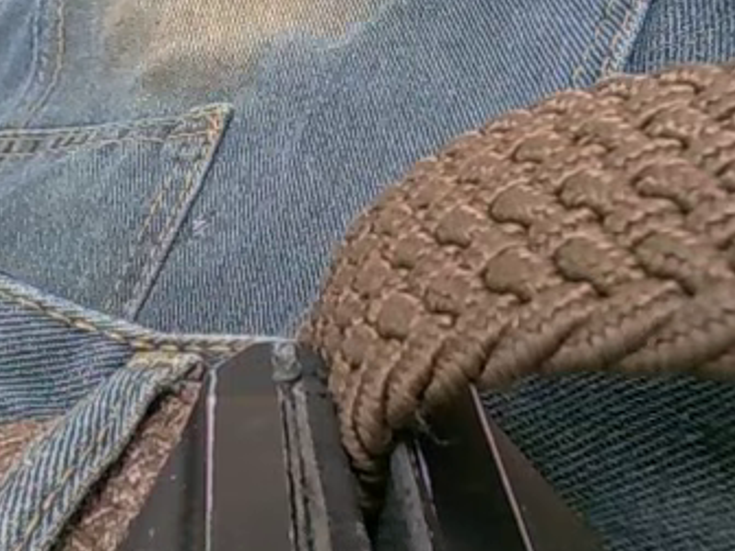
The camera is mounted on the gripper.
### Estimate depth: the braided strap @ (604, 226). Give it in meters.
0.066

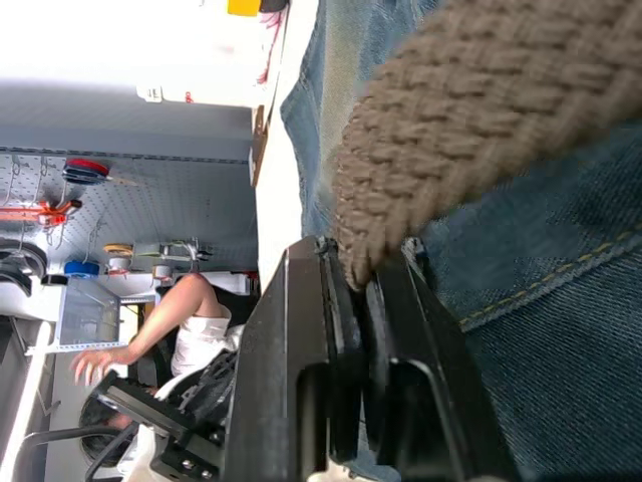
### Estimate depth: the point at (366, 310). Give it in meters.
0.066

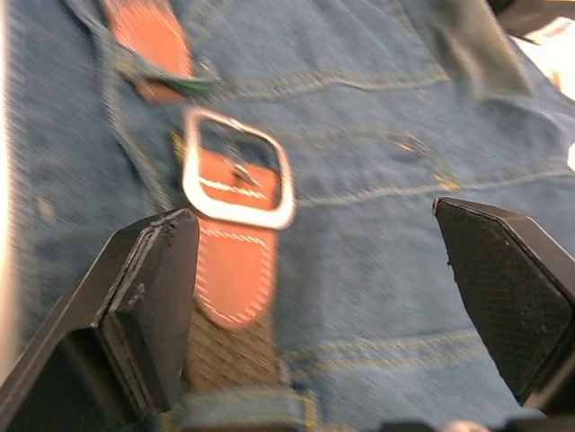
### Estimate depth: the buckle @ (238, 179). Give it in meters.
0.131

